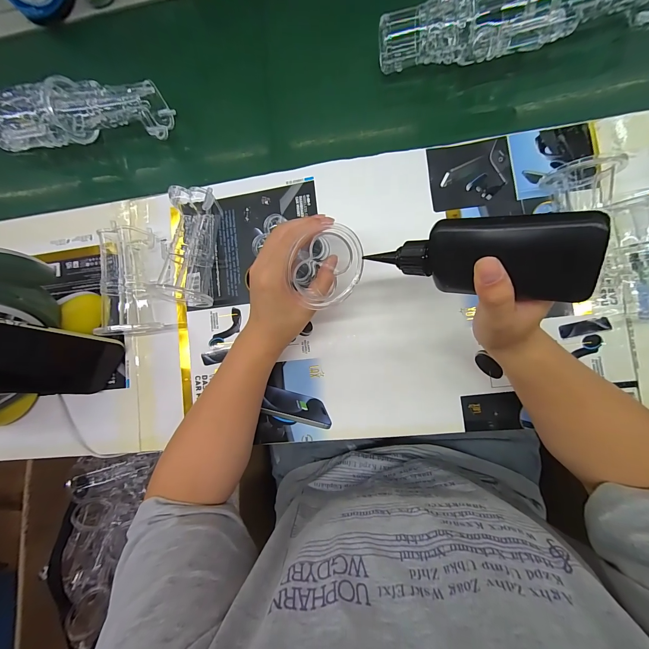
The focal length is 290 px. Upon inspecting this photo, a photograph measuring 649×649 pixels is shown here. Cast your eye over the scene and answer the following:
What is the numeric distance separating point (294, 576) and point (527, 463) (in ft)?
1.336

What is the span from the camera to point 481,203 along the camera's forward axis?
348mm

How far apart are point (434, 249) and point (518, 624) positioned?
0.242 m

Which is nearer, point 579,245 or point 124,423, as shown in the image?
point 579,245

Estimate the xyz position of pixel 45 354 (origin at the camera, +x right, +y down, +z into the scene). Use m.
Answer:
(-0.373, 0.041, 0.393)

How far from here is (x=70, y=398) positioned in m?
0.379

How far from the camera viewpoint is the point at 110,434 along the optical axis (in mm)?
380

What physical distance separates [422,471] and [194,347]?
328mm

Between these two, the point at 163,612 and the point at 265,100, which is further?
the point at 265,100

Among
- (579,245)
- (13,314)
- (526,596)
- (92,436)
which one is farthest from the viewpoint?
(92,436)

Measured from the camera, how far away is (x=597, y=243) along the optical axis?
0.499ft

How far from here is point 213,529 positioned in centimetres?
29.0

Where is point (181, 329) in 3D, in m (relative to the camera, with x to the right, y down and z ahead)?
(-0.187, 0.006, 0.384)

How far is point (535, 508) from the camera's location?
428mm

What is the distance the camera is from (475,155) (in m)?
0.353

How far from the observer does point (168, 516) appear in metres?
0.285

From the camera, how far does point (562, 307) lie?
329 mm

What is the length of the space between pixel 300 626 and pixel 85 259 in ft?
1.564

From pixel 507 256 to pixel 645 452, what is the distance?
0.241m

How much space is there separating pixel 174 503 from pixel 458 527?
0.271 meters

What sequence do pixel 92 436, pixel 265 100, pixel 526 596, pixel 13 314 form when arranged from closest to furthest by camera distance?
1. pixel 526 596
2. pixel 13 314
3. pixel 92 436
4. pixel 265 100

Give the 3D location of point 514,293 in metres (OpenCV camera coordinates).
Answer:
(0.123, -0.020, 0.190)

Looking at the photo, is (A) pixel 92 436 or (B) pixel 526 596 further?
(A) pixel 92 436
